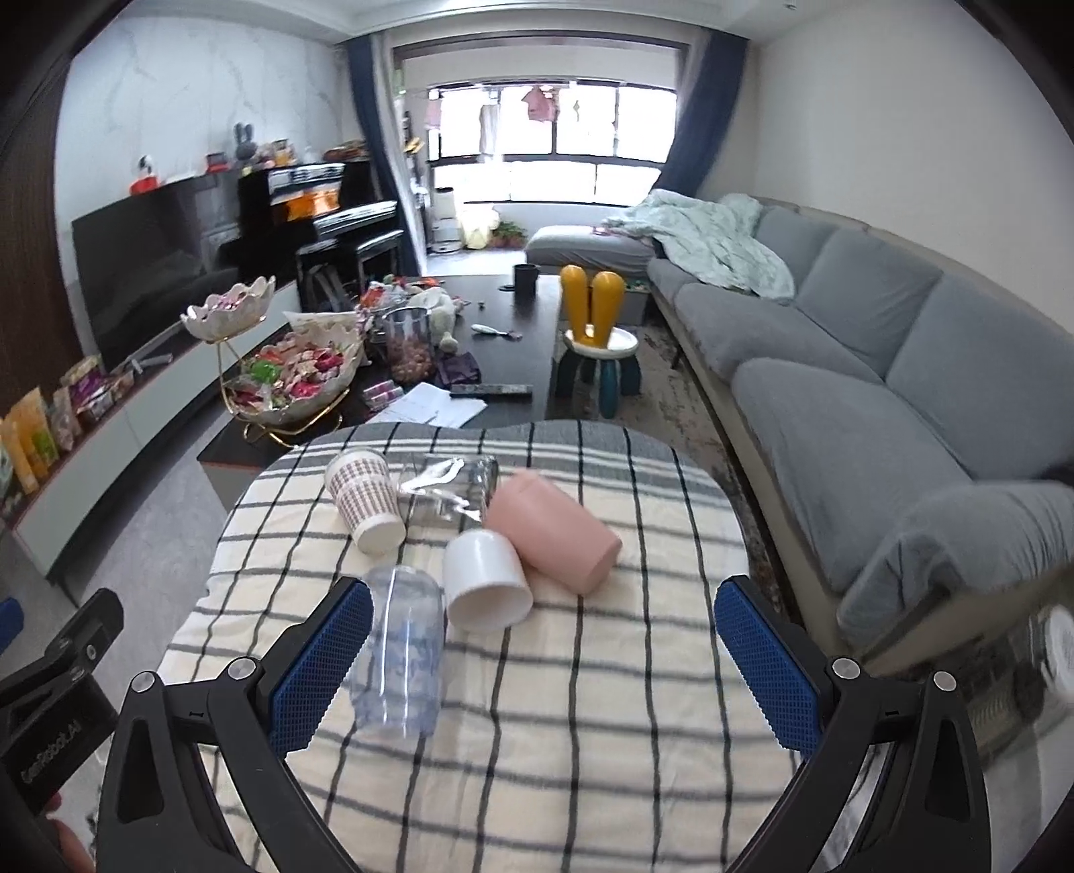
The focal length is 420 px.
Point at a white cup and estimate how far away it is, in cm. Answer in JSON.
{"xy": [484, 581], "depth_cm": 28.9}
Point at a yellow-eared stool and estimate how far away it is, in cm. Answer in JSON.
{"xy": [597, 342], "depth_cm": 135.1}
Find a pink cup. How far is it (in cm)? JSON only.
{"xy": [553, 530], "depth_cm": 33.6}
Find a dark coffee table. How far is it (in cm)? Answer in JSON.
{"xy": [509, 322], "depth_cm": 112.3}
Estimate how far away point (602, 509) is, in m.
0.44
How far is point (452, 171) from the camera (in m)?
3.73
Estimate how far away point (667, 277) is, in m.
1.76
